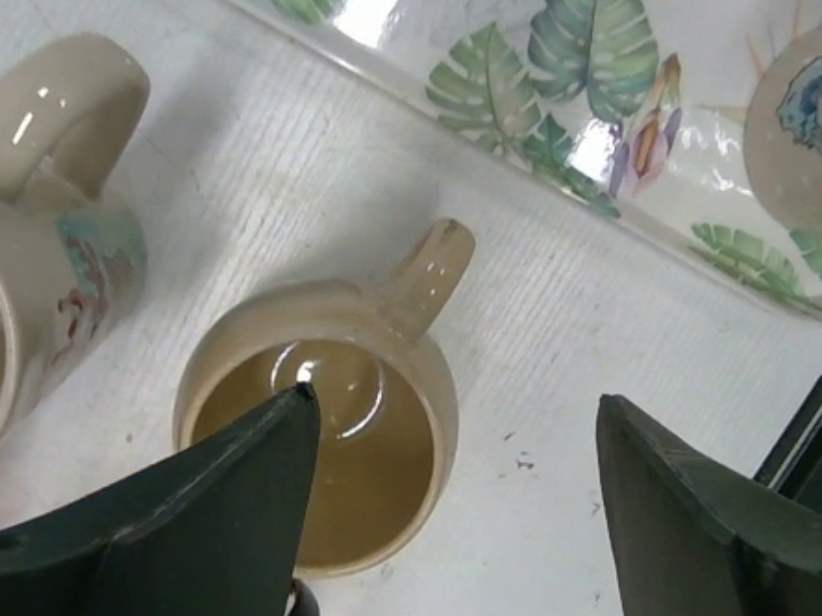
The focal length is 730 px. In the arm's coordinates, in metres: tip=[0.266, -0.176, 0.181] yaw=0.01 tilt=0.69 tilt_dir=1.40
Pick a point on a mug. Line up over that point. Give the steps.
Mug: at (336, 335)
Where the gripper would land: (424, 317)
Error right in the image ≈ -0.028 m
Error up in the image ≈ -0.002 m
Image right, in the arm's axes = (cos(yaw), sin(yaw)) = (cos(0.01), sin(0.01)) = (1.000, 0.010)
Image up, in the arm's axes = (-sin(yaw), cos(yaw)) = (-0.010, 1.000)
Move = error right × image right + error up × image up = -0.028 × (1.000, 0.010) + (-0.002) × (-0.010, 1.000) = (-0.028, -0.002) m
Goal = tip + move = (0.266, -0.176) + (-0.028, -0.002) = (0.238, -0.178) m
Length of the move = √((-0.028)² + (-0.002)²) = 0.028 m
Lined up to begin with (within 0.02 m)? 0.028 ≥ 0.02, so no
